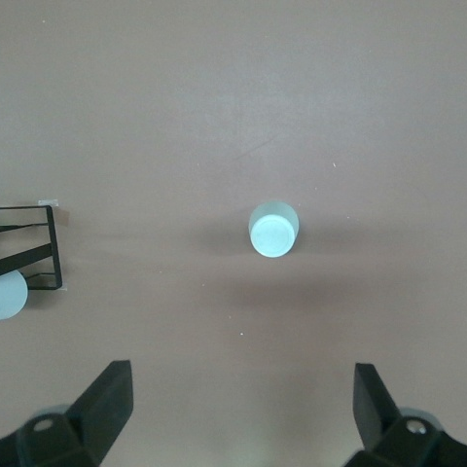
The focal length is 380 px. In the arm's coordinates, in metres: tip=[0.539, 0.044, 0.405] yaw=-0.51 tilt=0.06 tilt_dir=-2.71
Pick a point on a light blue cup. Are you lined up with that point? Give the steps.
Light blue cup: pixel (274, 223)
Going straight down, the gripper lands at: (269, 240)
Gap right in the picture: about 0.007 m
Gap up in the picture: about 0.022 m
Picture right, in the arm's axes = (cos(yaw), sin(yaw)) = (cos(-0.51), sin(-0.51)) = (0.873, -0.488)
Picture up, in the arm's axes = (-sin(yaw), cos(yaw)) = (0.488, 0.873)
Move = gap right * picture right + gap up * picture up = 0.007 * (0.873, -0.488) + 0.022 * (0.488, 0.873) = (0.017, 0.016) m
Target = tip + move = (0.539, 0.044) + (0.017, 0.016) = (0.556, 0.060) m
Distance to move = sqrt(0.017^2 + 0.016^2) = 0.023 m
Lined up (within 0.02 m)? 0.023 >= 0.02, so no
